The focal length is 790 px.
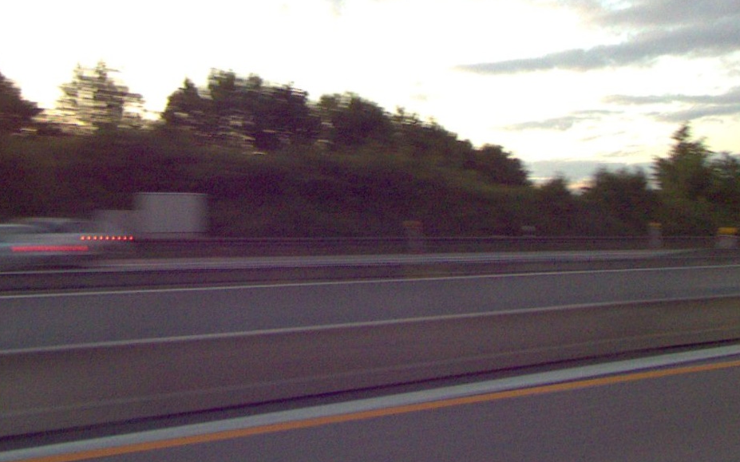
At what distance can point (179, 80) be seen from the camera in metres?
55.7

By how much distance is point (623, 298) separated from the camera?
416 inches

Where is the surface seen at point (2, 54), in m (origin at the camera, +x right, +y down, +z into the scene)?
(-23.23, -10.76, 46.95)

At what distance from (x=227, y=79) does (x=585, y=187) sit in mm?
25113

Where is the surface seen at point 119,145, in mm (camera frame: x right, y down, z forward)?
(-11503, -3751, 34819)

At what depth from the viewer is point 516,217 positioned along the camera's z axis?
45.9 meters

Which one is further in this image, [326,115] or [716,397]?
[326,115]

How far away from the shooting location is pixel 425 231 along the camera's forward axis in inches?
1629

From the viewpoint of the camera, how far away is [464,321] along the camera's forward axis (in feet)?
24.7

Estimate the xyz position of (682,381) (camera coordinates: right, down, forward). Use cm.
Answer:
(278, 130, 758)

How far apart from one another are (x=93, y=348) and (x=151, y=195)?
2820 cm

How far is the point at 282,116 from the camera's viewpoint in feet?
184

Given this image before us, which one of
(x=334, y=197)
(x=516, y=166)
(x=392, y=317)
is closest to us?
(x=392, y=317)

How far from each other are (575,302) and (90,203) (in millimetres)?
27346

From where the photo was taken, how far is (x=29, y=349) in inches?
221

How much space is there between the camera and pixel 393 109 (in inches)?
2784

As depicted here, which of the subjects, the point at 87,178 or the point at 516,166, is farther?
the point at 516,166

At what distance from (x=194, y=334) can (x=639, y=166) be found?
54867 millimetres

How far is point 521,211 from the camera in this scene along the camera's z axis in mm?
45330

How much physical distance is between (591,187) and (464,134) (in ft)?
92.7

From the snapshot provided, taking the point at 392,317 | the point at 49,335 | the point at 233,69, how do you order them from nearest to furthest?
the point at 49,335 < the point at 392,317 < the point at 233,69

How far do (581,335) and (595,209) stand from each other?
150 ft
